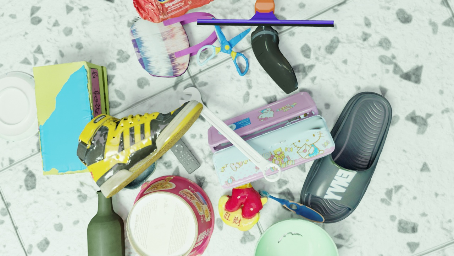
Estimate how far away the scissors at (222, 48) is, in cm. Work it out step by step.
Edge pixels: (196, 59), (248, 59)
Real size across the view ≈ 10.1 cm
Size in pixels = 248 - 196 = 52 px
Focal length ≈ 330 px
Depth = focal length × real size / size in pixels = 330 × 10.1 / 52 = 64.1 cm
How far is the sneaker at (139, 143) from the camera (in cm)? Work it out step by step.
Edge pixels: (100, 191), (201, 104)
Real size across the view ≈ 24.1 cm
Size in pixels = √((201 - 100)² + (191 - 104)²) = 133 px
Depth = focal length × real size / size in pixels = 330 × 24.1 / 133 = 59.8 cm
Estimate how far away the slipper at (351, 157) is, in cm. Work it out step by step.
Edge pixels: (383, 96), (319, 213)
Real size across the view ≈ 24.3 cm
Size in pixels = √((383 - 319)² + (213 - 96)²) = 133 px
Depth = focal length × real size / size in pixels = 330 × 24.3 / 133 = 60.3 cm
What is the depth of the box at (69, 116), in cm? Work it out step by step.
Edge pixels: (69, 62), (79, 172)
Real size across the view ≈ 22.5 cm
Size in pixels = √((79 - 69)² + (172 - 62)²) = 110 px
Depth = focal length × real size / size in pixels = 330 × 22.5 / 110 = 67.5 cm
